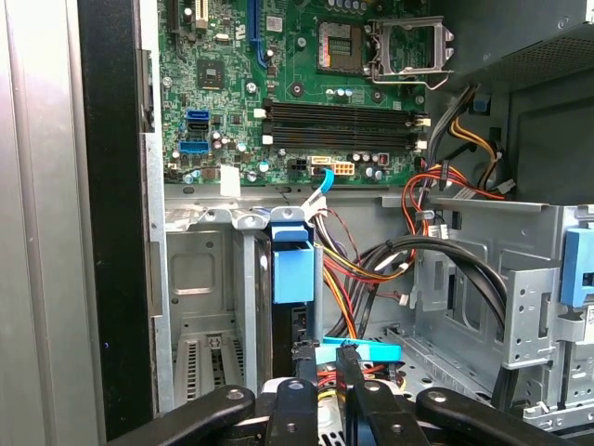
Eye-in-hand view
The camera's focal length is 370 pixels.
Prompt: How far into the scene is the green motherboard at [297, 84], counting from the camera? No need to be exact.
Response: Roughly 32 cm from the viewpoint.

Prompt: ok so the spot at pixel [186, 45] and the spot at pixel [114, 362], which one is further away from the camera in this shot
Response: My answer is the spot at pixel [186, 45].

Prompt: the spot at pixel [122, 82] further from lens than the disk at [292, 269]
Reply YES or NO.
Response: NO

